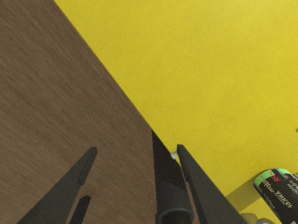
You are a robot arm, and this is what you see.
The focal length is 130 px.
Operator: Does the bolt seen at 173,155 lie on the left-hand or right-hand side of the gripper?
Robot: Easy: right.
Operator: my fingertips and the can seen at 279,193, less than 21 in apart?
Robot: yes
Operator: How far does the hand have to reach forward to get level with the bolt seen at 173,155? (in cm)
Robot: Around 9.1 cm forward.
